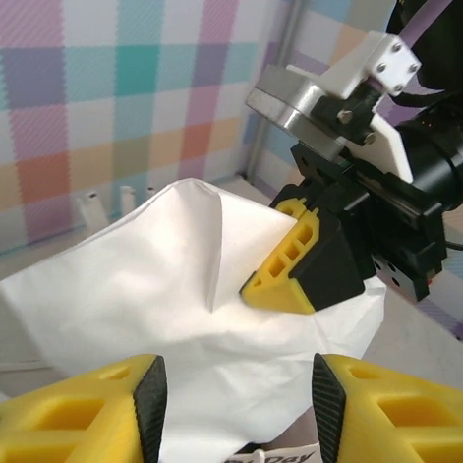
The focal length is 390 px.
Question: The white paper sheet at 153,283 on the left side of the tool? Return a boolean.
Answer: True

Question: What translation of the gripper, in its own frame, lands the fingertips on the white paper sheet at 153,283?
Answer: 0.041 m left, 0.036 m down, 0.091 m forward

